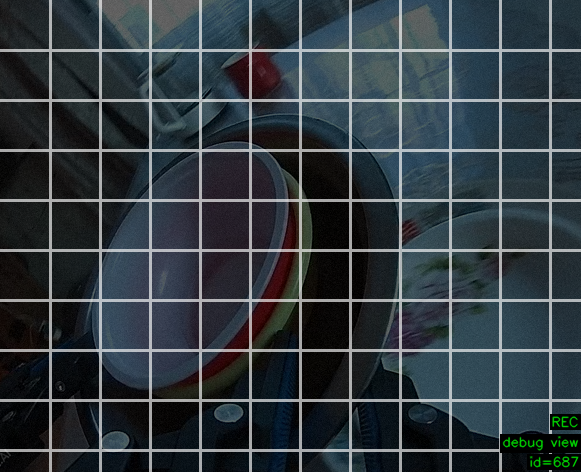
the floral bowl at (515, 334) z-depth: 16.0 cm
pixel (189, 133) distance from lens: 67.7 cm
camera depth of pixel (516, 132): 26.3 cm
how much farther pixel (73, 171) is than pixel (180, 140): 39.7 cm
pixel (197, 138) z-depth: 67.8 cm
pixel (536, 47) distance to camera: 31.8 cm
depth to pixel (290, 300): 11.5 cm
